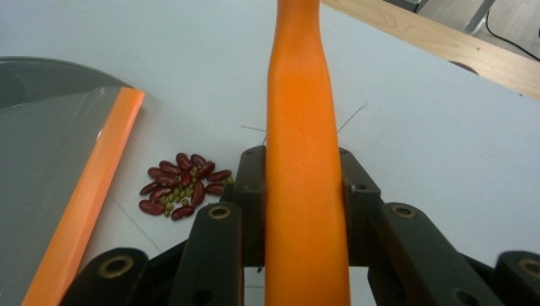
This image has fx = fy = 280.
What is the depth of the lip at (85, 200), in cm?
16.1
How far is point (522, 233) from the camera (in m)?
0.18
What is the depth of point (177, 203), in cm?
18.2
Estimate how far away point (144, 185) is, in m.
0.19
